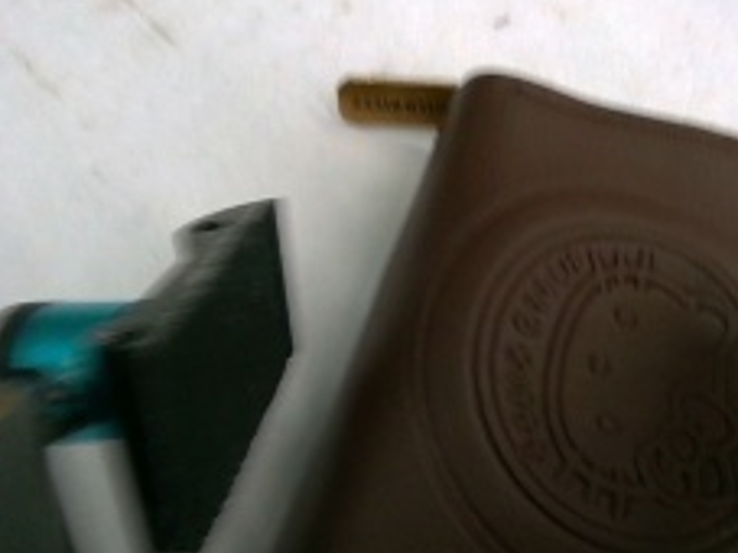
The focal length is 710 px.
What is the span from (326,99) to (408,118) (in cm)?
1.6

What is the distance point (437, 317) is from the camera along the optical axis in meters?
0.107

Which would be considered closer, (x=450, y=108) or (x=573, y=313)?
(x=573, y=313)

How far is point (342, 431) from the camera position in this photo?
102 millimetres

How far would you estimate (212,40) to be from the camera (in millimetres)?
144

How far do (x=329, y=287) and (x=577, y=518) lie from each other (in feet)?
0.173

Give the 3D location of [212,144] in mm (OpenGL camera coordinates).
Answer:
(-27, 24, -134)

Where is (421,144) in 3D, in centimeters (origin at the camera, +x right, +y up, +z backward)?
(1.0, 2.5, -13.6)

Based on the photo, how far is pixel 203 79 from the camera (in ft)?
0.458

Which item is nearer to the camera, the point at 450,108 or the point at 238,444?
the point at 238,444

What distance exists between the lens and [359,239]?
128 millimetres

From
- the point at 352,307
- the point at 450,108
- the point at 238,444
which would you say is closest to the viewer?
the point at 238,444

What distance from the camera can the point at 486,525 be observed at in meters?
0.096

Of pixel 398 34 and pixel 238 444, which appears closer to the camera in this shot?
pixel 238 444

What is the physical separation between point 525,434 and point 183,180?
0.241ft

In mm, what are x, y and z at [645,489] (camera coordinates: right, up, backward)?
(41, -32, -99)

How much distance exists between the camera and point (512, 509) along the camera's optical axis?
96mm

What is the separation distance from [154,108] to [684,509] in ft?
0.371

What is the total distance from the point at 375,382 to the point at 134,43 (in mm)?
83

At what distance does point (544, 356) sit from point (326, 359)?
0.106 feet

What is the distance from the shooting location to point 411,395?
0.103 meters

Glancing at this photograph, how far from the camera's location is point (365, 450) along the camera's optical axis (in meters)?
0.101

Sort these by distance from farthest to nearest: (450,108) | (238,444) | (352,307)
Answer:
(450,108) → (352,307) → (238,444)
